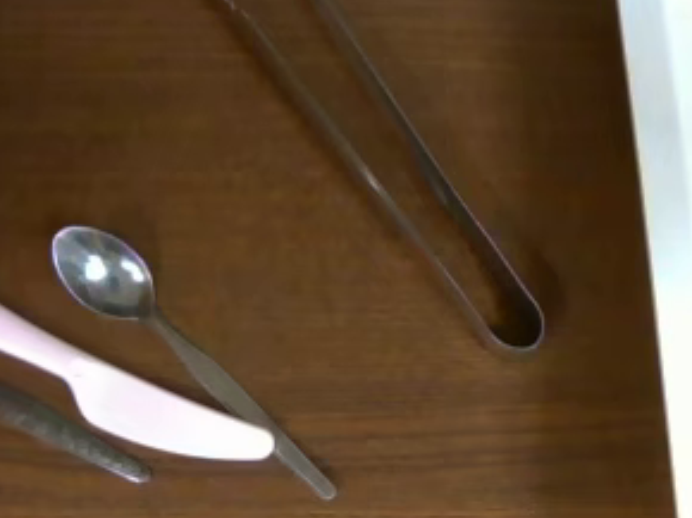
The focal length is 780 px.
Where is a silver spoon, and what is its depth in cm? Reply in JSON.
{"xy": [101, 270], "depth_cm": 28.2}
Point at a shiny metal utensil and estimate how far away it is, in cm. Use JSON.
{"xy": [516, 335], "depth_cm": 29.9}
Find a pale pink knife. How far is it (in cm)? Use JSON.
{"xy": [127, 407], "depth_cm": 28.7}
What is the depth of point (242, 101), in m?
0.319
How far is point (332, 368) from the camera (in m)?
0.295
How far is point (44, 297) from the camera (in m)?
0.298
